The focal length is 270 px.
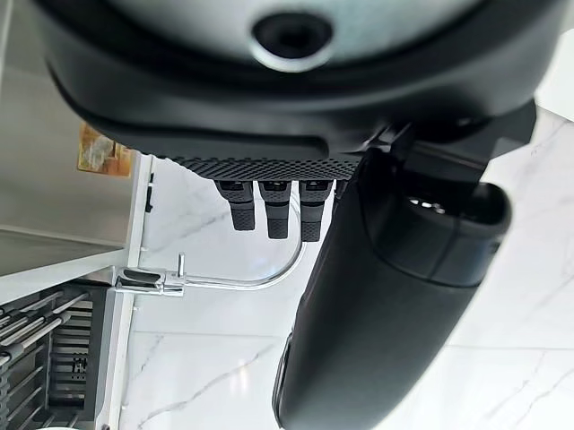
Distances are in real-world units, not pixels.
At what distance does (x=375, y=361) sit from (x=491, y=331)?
0.854 m

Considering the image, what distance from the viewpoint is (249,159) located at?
0.294 feet

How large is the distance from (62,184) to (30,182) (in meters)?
0.040

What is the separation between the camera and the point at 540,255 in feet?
2.385

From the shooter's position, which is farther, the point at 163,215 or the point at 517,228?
the point at 517,228

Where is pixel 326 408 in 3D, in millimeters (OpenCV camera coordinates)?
(7, 51, 76)

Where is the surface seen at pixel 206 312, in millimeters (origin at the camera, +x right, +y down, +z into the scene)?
(-204, 186, 592)

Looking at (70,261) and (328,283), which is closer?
(328,283)

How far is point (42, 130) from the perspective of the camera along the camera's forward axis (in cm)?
39.9

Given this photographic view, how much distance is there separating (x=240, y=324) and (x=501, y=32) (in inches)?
25.66

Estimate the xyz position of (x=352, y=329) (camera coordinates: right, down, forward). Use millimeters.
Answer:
(12, 23, 62)

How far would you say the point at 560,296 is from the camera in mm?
760

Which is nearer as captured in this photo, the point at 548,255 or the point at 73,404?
the point at 73,404

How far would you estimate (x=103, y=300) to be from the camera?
381 millimetres

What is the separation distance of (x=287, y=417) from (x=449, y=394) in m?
0.838

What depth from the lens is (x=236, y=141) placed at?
6.3 cm

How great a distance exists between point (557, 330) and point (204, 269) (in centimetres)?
98.0

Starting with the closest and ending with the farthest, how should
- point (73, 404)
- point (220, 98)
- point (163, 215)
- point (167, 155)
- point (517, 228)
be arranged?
point (220, 98) → point (167, 155) → point (73, 404) → point (163, 215) → point (517, 228)

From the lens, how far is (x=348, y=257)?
0.191 ft

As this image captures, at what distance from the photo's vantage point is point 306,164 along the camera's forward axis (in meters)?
0.094

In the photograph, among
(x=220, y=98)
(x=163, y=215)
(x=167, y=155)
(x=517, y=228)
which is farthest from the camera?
(x=517, y=228)

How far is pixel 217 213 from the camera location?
0.586 meters

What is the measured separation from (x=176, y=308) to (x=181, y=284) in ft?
0.517
